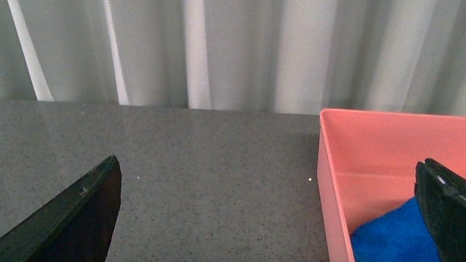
left or right of the jaws: the pink rectangular plastic bin @ (371, 151)
Answer in a sentence.
=> To center on the pink rectangular plastic bin @ (371, 151), the arm must translate right.
What's the along-axis gap between the gripper tips and the pink rectangular plastic bin @ (371, 151)? Answer in a sentence.
=> In the pointing direction, the distance still to close between the jaws and the pink rectangular plastic bin @ (371, 151) is 31.5 cm.
